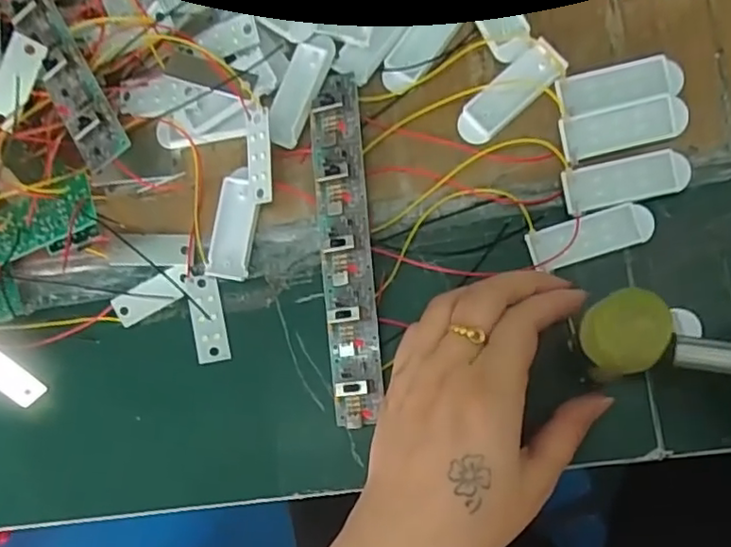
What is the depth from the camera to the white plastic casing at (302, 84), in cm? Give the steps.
Edges: (322, 35), (275, 144)
Real size parallel to the image plane: about 5.9 cm
Apparent size = sqrt((322 - 275)^2 + (144 - 35)^2) = 119 px
Focal length: about 640 px
Depth = focal length * real size / apparent size = 640 * 5.9 / 119 = 31.7 cm
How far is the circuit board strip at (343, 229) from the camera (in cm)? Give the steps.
Edges: (329, 75), (361, 427)
Real size parallel to the image plane: about 17.3 cm
Apparent size = sqrt((361 - 329)^2 + (427 - 75)^2) = 353 px
Depth = focal length * real size / apparent size = 640 * 17.3 / 353 = 31.4 cm
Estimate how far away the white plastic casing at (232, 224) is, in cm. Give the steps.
Edges: (242, 167), (225, 279)
Real size parallel to the image plane: about 5.8 cm
Apparent size = sqrt((242 - 225)^2 + (279 - 167)^2) = 113 px
Depth = focal length * real size / apparent size = 640 * 5.8 / 113 = 32.8 cm
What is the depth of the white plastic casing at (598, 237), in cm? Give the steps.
Edges: (529, 254), (654, 217)
Real size parallel to the image plane: about 6.1 cm
Apparent size = sqrt((654 - 529)^2 + (254 - 217)^2) = 130 px
Depth = focal length * real size / apparent size = 640 * 6.1 / 130 = 30.0 cm
